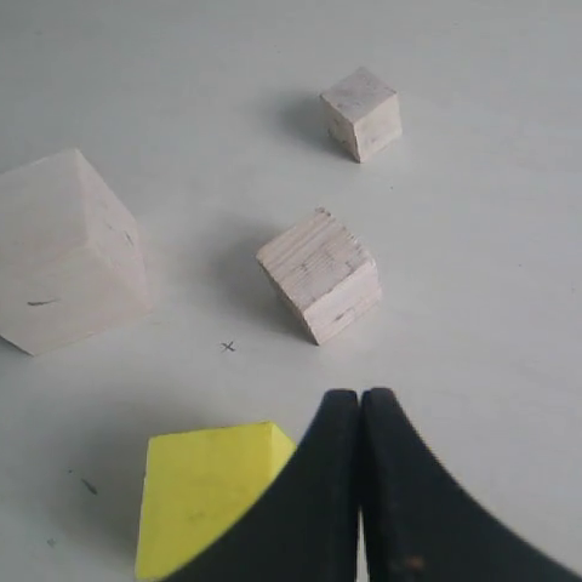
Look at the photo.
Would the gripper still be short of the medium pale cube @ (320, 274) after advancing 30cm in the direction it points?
no
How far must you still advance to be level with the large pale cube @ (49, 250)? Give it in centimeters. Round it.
approx. 21cm
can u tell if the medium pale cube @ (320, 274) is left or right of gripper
left
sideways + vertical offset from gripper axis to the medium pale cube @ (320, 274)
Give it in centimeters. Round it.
left by 2cm, down by 4cm
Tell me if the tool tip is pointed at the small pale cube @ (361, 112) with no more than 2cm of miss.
no
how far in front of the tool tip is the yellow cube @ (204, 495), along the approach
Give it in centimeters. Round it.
approx. 11cm
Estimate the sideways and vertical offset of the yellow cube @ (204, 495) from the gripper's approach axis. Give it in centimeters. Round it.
left by 7cm, down by 11cm
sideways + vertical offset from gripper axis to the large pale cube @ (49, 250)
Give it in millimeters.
left by 163mm, down by 31mm
